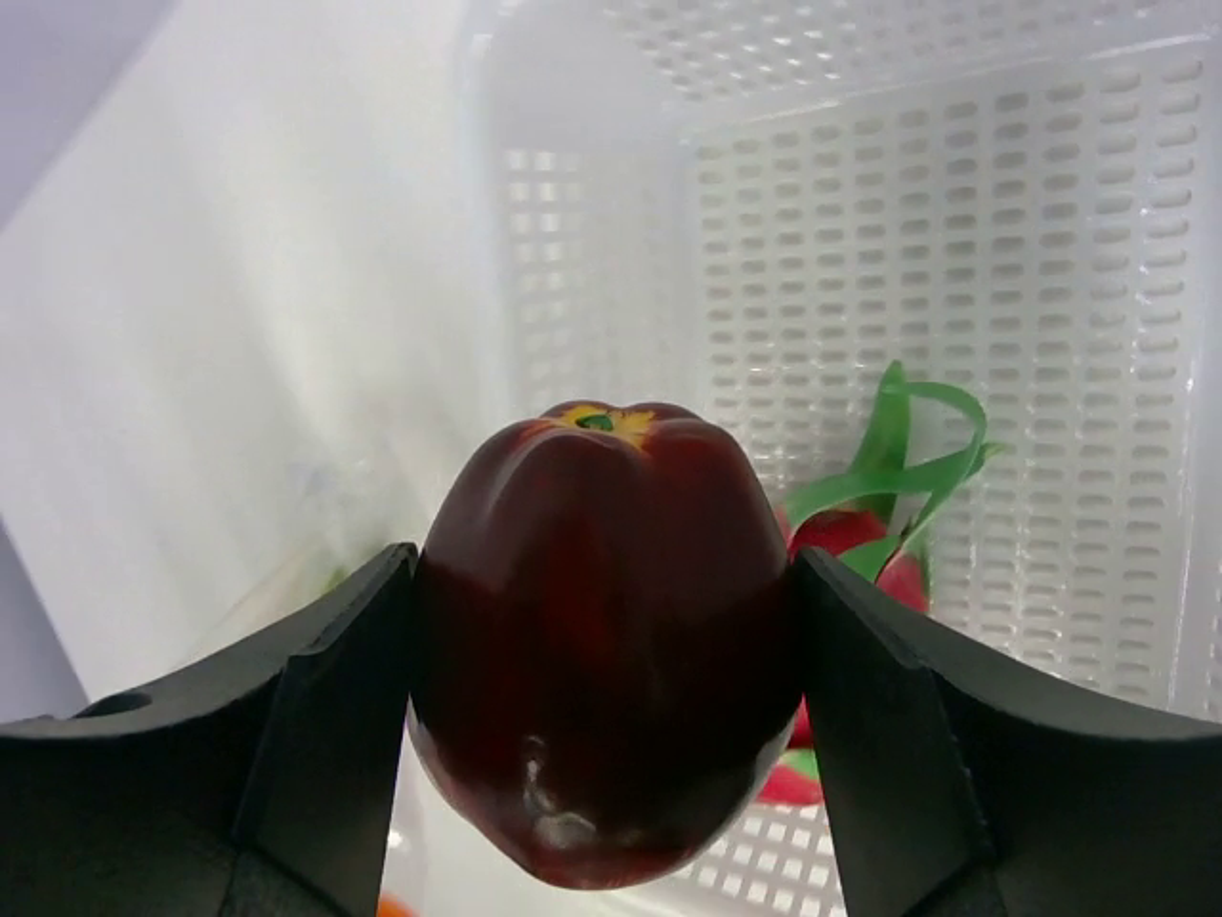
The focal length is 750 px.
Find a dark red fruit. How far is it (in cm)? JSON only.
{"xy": [602, 650], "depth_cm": 10.6}
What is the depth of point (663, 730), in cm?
10.8
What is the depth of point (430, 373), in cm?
41.0
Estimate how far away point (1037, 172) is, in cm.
25.4
